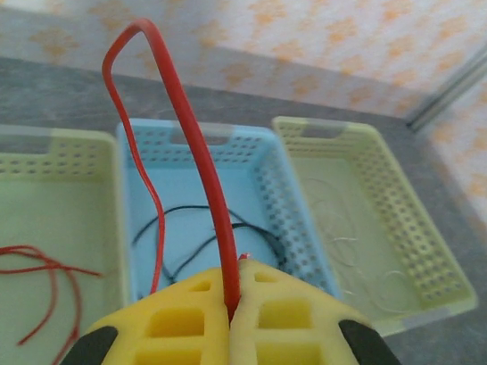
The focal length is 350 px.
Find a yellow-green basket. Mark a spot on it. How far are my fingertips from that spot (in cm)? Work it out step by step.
Where the fingertips would meet: pixel (237, 281), depth ≈ 9.4 cm
Yellow-green basket: pixel (399, 273), depth ≈ 51.8 cm
Forward = object depth − fingertip depth = 51.8 − 9.4 = 42.4 cm
Right of the fingertips ≈ 24.6 cm
Down from the fingertips ≈ 14.6 cm
Straight-line distance = √(forward² + right² + down²) = √(42.4² + 24.6² + 14.6²) = 51.1 cm
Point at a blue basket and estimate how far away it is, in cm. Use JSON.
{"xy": [261, 191], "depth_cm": 49.3}
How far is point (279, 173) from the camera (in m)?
0.459
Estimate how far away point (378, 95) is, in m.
0.747
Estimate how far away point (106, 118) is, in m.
0.490
